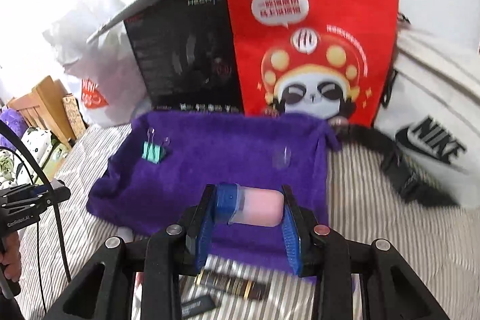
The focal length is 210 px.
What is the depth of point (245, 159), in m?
0.312
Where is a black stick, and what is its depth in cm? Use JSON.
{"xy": [196, 308], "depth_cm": 16.2}
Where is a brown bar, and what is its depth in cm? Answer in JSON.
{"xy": [231, 284], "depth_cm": 18.1}
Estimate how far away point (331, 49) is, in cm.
24.5
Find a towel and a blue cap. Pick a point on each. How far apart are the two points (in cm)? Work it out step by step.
Towel: at (217, 171), depth ≈ 30.1 cm
Blue cap: at (227, 202), depth ≈ 9.2 cm
Offset in the image plane ≈ 4.2 cm
Depth offset = 30.1 - 9.2 = 20.9 cm
Total distance = √(offset in the image plane² + depth offset²) = √(4.2² + 20.9²) = 21.3 cm
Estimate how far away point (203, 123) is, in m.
0.351
